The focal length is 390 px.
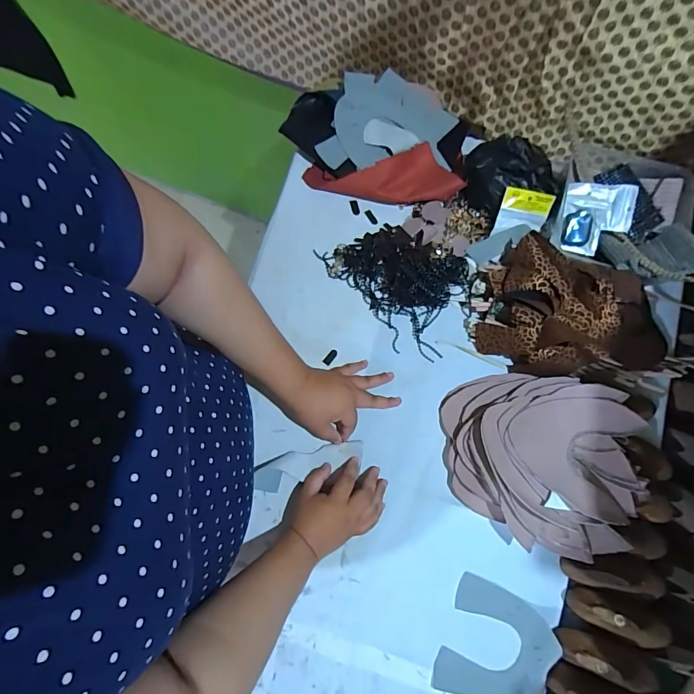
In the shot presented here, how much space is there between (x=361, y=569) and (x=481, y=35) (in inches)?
33.34

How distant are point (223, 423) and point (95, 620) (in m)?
0.222

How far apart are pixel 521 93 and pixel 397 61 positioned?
226 millimetres

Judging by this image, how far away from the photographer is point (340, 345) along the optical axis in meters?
0.638

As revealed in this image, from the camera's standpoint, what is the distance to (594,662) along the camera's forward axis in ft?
1.641

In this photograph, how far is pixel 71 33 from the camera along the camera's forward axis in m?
1.031

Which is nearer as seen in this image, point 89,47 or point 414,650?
point 414,650

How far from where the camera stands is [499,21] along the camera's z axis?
0.625 m

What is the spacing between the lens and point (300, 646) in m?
0.536

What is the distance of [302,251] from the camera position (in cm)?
65.8

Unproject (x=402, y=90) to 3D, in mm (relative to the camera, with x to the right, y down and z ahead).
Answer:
(98, -457, 716)

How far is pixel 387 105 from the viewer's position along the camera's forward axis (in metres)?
0.699

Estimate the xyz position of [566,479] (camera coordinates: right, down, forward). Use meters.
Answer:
(0.297, 0.180, 0.542)

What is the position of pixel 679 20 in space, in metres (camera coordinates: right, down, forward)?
(0.434, -0.428, 0.546)

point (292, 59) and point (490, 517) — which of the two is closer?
point (490, 517)

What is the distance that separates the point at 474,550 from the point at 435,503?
86mm

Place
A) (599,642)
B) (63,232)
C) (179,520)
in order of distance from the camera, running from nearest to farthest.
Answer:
(63,232) < (179,520) < (599,642)

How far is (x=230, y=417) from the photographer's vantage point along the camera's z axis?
0.433 metres

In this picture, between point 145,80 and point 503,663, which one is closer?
point 503,663

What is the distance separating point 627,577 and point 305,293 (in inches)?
23.93

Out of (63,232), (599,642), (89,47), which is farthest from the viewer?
(89,47)

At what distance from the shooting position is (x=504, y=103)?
2.435 feet

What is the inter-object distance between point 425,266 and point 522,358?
0.207 metres
